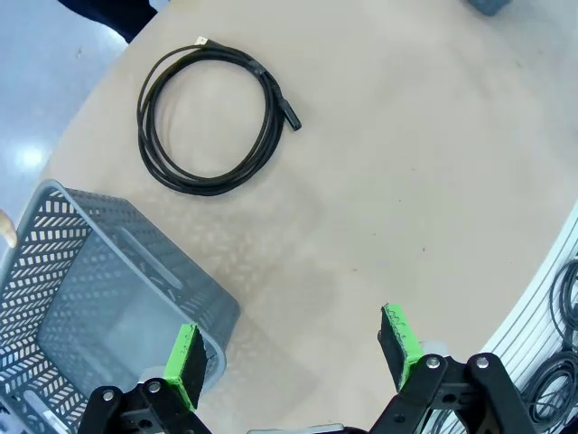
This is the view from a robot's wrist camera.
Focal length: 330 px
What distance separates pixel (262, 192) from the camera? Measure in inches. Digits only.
13.5
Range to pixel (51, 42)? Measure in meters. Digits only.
1.079
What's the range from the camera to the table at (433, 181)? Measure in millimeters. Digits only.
349
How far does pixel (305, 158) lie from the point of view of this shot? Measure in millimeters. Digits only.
343
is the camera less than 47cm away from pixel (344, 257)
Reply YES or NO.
YES
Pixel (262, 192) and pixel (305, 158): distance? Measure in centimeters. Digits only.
5.8
